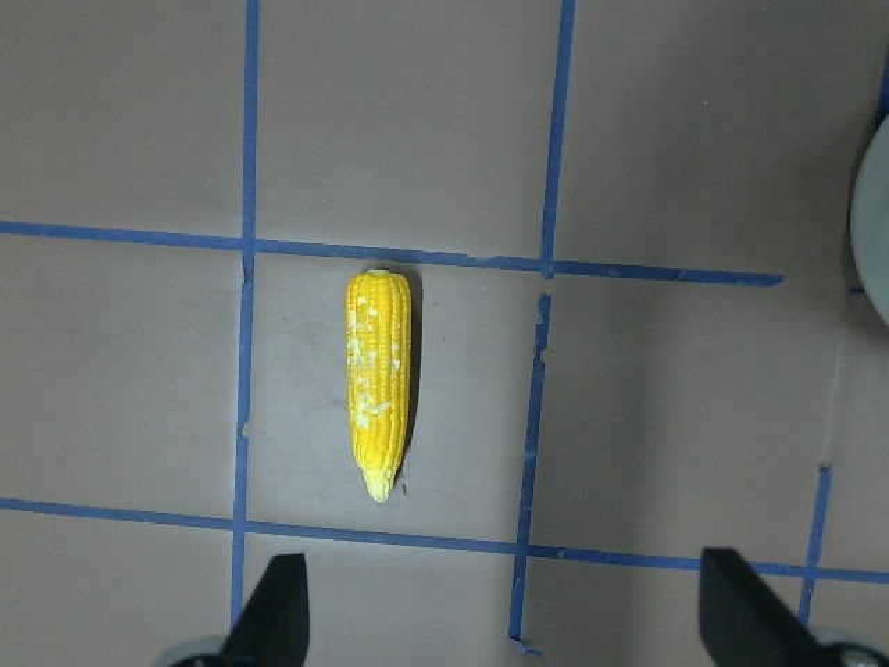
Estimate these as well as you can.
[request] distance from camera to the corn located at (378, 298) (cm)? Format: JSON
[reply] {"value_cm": 48.0}
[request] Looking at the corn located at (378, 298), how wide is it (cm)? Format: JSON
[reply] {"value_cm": 4.7}
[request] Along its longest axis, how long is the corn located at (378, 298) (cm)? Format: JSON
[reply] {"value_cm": 18.4}
